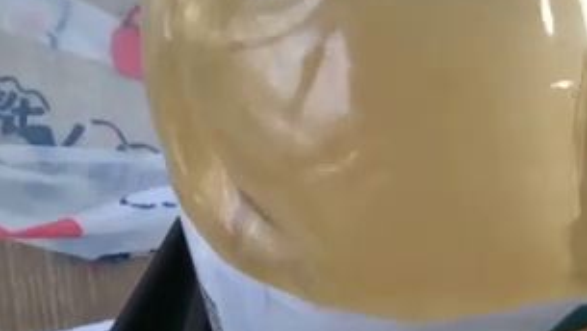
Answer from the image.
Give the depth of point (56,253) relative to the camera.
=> Approx. 22.7 cm
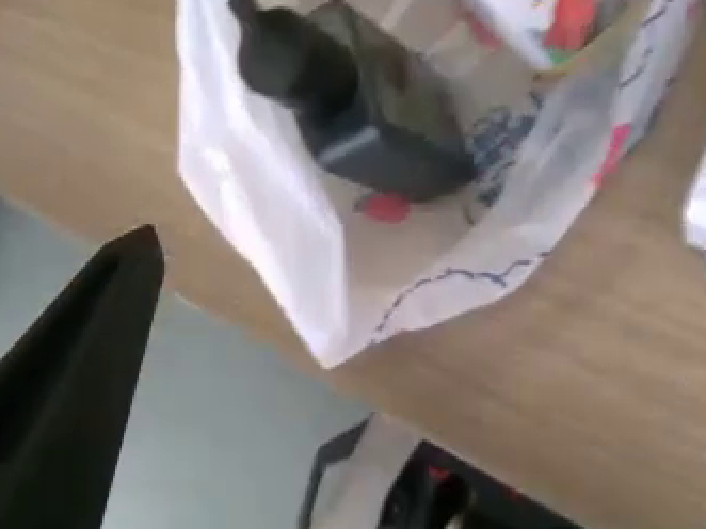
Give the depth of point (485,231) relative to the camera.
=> Approx. 31.6 cm
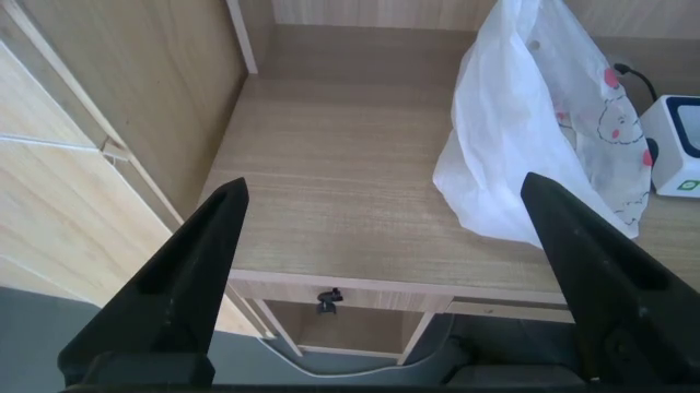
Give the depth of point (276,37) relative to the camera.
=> Approx. 61.9 cm
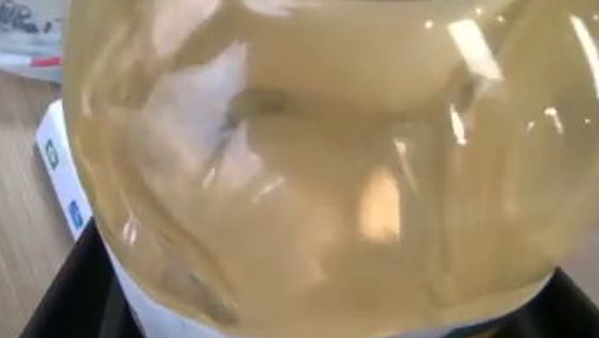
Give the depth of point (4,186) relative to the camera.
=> Approx. 36.7 cm
